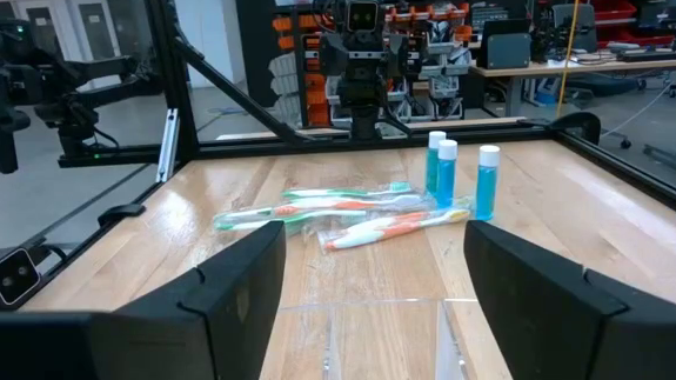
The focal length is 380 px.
With pixel rows counted downward from the top edge, which has the larger row number, the toothbrush at <366, 234> or the bottle at <447, 146>?

The toothbrush.

Answer false or true: in the wrist camera view, the gripper is to the right of the bottle at <447, 146>.

False.

